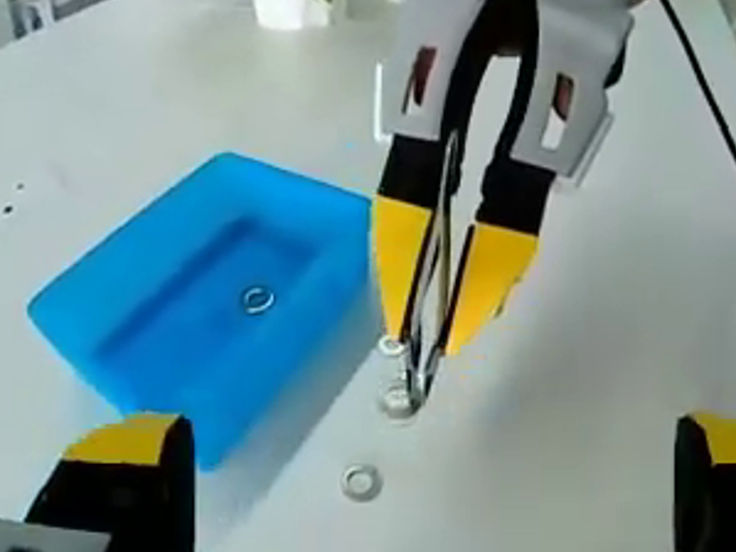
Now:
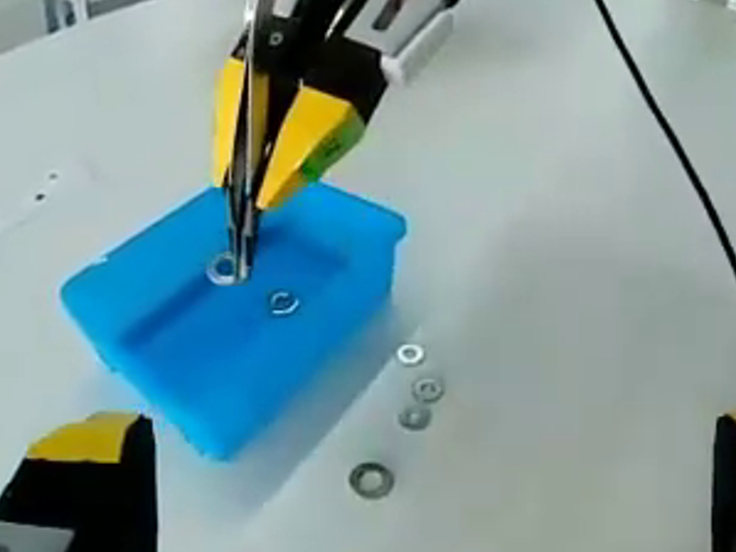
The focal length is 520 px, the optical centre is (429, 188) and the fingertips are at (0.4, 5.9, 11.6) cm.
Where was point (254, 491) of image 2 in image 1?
[242, 497]
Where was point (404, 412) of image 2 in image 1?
[391, 408]
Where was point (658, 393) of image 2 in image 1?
[648, 373]
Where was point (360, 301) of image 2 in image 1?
[336, 292]
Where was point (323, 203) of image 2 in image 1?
[290, 191]
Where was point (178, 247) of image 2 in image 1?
[147, 249]
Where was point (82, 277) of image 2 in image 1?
[50, 290]
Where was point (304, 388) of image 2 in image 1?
[285, 388]
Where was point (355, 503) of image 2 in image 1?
[346, 505]
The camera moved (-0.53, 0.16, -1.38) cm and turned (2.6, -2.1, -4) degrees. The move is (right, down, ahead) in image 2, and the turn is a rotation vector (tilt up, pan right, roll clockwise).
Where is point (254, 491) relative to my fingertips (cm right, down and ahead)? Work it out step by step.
In image 1: (242, 497)
Lens distortion: too large to triangulate
Estimated depth: about 19.8 cm
Right of the camera: about -8.0 cm
Down from the camera: about 13.8 cm
Offset = (right, down, depth) - fingertips = (-8.0, 13.8, 19.8) - (0.4, 5.9, 11.6) = (-8.4, 7.9, 8.2) cm
If I closed now, would that point be between the fingertips? no
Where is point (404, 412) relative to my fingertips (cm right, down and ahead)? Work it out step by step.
In image 1: (391, 408)
Lens distortion: too large to triangulate
Estimated depth: about 24.4 cm
Right of the camera: about -1.2 cm
Down from the camera: about 11.3 cm
Offset = (right, down, depth) - fingertips = (-1.2, 11.3, 24.4) - (0.4, 5.9, 11.6) = (-1.6, 5.4, 12.8) cm
If I closed now, would that point be between the fingertips? no
